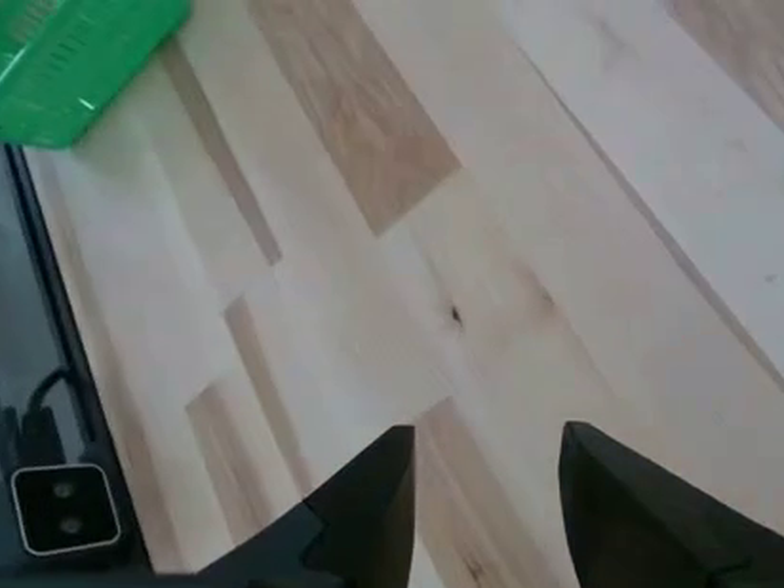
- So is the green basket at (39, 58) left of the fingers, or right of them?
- left
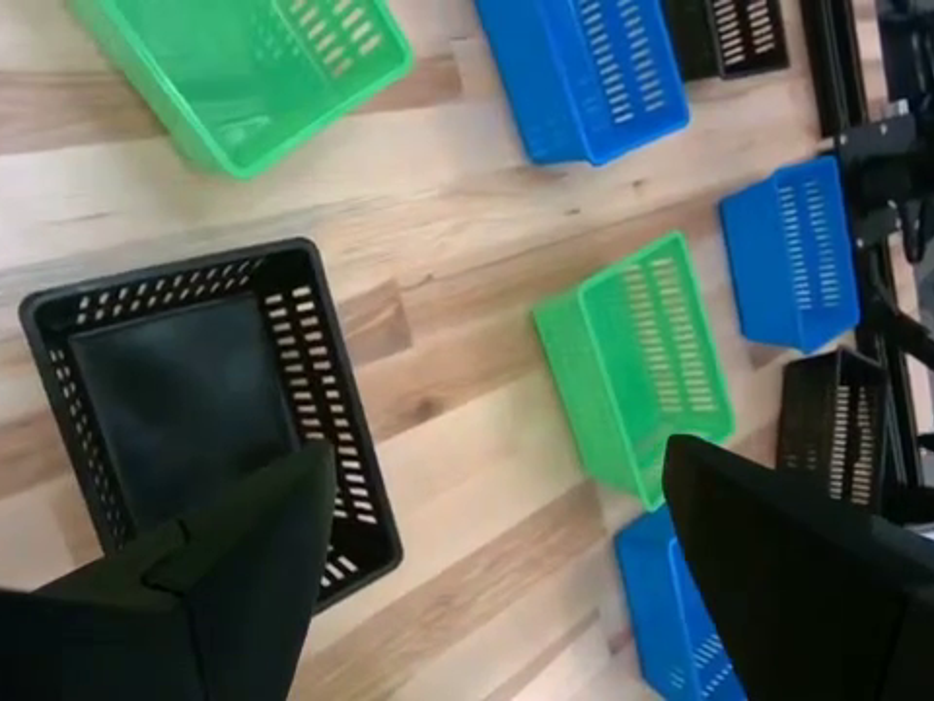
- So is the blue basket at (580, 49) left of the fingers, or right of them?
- right
